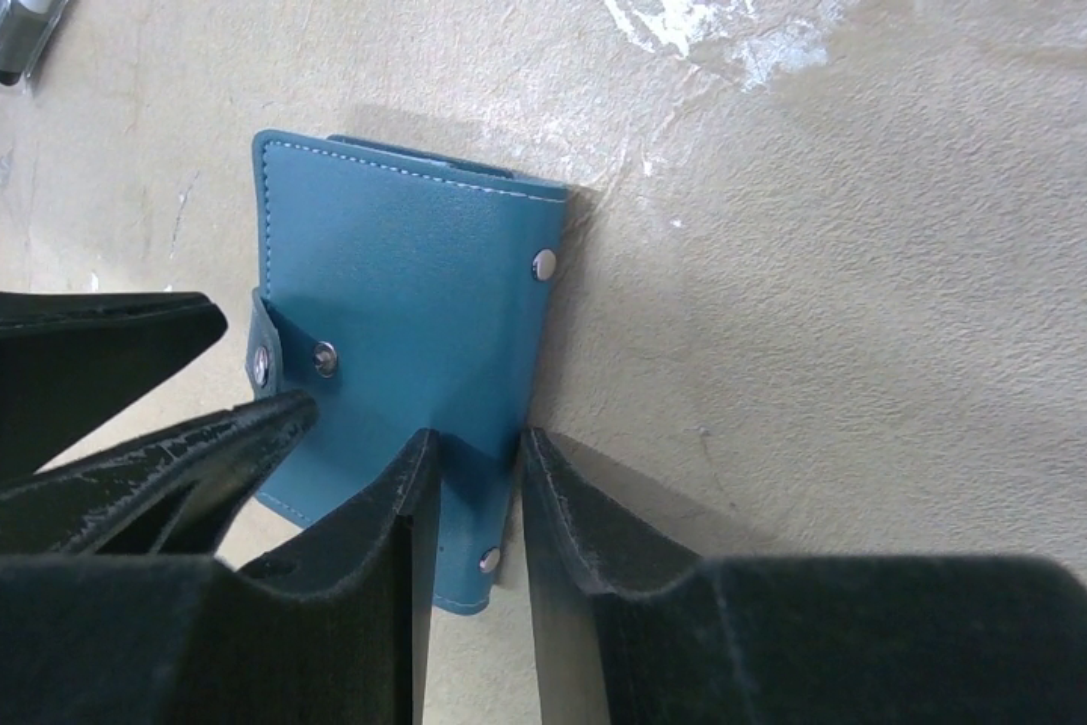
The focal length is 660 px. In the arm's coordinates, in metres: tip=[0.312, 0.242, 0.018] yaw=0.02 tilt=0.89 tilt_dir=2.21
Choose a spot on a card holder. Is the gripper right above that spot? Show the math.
Card holder: at (411, 237)
Going straight down, the gripper lands at: (480, 440)
Gap right in the image: about -0.012 m
Gap up in the image: about 0.045 m
Image right, in the arm's axes = (cos(yaw), sin(yaw)) = (cos(0.02), sin(0.02)) = (1.000, 0.020)
Image up, in the arm's axes = (-sin(yaw), cos(yaw)) = (-0.020, 1.000)
Move = gap right * image right + gap up * image up = -0.012 * (1.000, 0.020) + 0.045 * (-0.020, 1.000) = (-0.013, 0.045) m
Goal = tip + move = (0.312, 0.242) + (-0.013, 0.045) = (0.299, 0.287) m
Distance to move = sqrt((-0.013)^2 + 0.045^2) = 0.047 m
Lined up (within 0.02 m)? 0.047 >= 0.02, so no
